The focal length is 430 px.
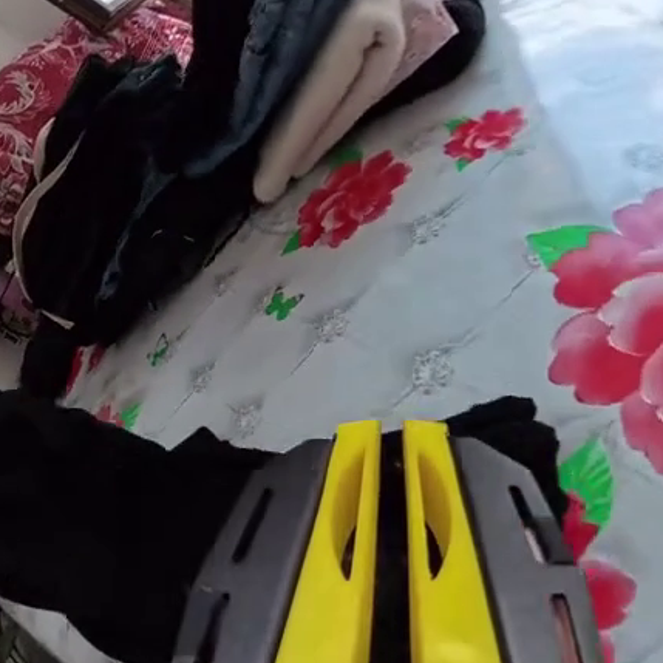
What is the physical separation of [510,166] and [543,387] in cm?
21.6

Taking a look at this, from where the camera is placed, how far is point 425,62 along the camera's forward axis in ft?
1.530

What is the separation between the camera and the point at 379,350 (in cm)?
34.6

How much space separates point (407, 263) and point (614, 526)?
0.264m

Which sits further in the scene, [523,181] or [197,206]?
[197,206]

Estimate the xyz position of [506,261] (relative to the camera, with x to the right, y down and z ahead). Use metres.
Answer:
(0.128, -0.056, 0.310)

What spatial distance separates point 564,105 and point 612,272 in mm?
209

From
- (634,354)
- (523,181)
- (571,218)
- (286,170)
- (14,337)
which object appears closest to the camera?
(634,354)

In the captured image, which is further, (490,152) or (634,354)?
(490,152)

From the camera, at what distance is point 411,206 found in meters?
0.412

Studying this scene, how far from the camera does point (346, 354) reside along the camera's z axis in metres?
0.366

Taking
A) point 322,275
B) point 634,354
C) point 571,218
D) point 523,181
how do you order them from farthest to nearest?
point 322,275
point 523,181
point 571,218
point 634,354

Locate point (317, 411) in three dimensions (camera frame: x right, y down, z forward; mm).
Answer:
(-12, 66, 355)

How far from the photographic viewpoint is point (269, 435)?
0.380 meters

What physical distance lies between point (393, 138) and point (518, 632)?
1.729ft

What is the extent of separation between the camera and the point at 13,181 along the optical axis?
0.924 m

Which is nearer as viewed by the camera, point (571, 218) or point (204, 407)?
point (571, 218)

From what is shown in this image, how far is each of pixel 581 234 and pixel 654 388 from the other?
5.06 inches

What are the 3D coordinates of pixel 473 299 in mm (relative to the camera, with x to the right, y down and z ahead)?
(104, -27, 312)

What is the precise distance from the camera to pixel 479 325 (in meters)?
0.296

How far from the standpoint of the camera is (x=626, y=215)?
262mm

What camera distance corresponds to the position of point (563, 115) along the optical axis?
35.0 cm

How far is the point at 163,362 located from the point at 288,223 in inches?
10.19
